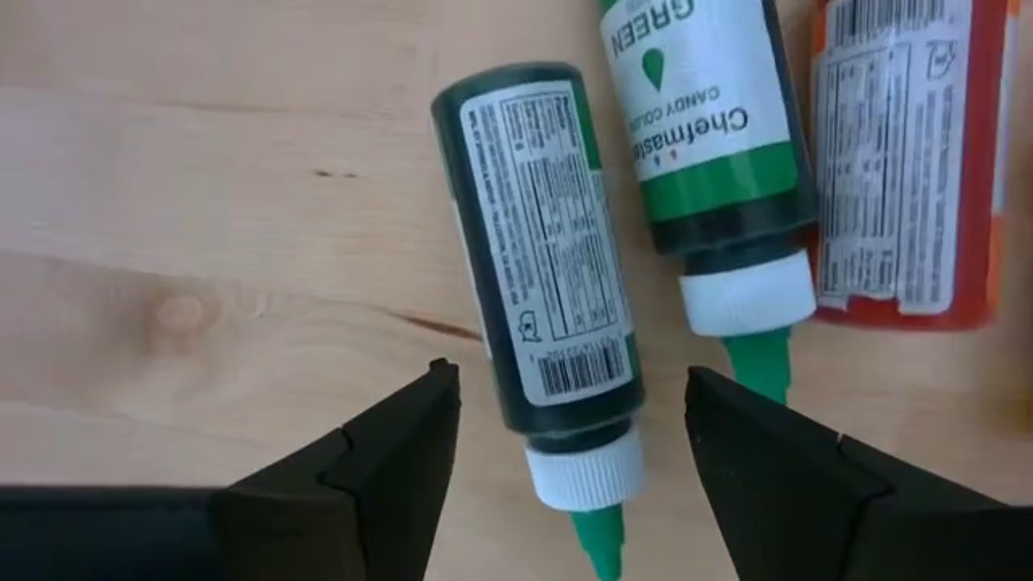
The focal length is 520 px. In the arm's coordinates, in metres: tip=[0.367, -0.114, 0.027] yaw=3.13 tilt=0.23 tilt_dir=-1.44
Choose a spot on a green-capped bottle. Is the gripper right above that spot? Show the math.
Green-capped bottle: pixel (541, 276)
Going straight down, the gripper lands at: (568, 383)
Gap right in the image ≈ -0.005 m
Gap up in the image ≈ 0.023 m
Image right, in the arm's axes = (cos(yaw), sin(yaw)) = (cos(3.13), sin(3.13)) = (-1.000, 0.012)
Image up, in the arm's axes = (-sin(yaw), cos(yaw)) = (-0.012, -1.000)
Move = gap right × image right + gap up × image up = -0.005 × (-1.000, 0.012) + 0.023 × (-0.012, -1.000) = (0.005, -0.023) m
Target = tip + move = (0.367, -0.114) + (0.005, -0.023) = (0.372, -0.137) m
Length of the move = √(0.005² + (-0.023)²) = 0.024 m
Lined up (within 0.02 m)? 0.024 ≥ 0.02, so no
